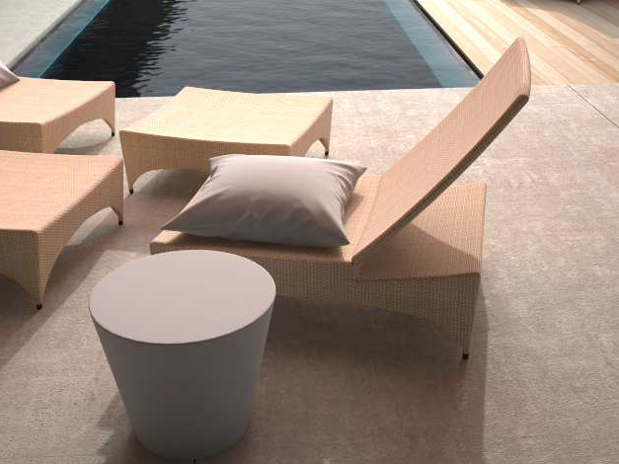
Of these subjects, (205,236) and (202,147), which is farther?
(202,147)

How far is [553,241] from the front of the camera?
3374mm

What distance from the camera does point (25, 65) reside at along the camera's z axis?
23.3ft

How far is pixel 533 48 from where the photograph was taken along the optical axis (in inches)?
286

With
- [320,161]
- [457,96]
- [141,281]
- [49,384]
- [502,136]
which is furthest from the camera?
[457,96]

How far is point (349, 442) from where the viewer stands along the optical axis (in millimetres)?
2353

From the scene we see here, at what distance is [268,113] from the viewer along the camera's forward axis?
3.97 m

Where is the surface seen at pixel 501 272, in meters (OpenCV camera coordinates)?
(0.68, 0.14, 3.16)

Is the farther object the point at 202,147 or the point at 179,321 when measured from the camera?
the point at 202,147

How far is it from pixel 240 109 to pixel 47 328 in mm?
1568

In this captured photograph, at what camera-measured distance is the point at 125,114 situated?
4.87 m

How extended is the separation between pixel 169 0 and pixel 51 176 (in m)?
6.77

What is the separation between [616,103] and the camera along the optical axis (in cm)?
490

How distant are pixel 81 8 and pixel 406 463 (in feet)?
26.7

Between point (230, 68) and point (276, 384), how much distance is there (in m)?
4.69

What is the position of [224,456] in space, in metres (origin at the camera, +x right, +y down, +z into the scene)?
(-0.22, 0.57, 2.31)

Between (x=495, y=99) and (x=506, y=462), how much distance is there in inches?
40.9

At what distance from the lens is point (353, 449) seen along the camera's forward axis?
233 cm

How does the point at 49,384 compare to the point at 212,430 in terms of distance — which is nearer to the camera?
the point at 212,430

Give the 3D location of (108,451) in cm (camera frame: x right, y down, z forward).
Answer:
(-52, 56, 232)

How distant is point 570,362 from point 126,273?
1.32m

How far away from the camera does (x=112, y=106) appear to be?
14.5ft

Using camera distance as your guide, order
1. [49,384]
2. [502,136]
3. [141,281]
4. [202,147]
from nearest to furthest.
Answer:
[141,281] → [49,384] → [202,147] → [502,136]
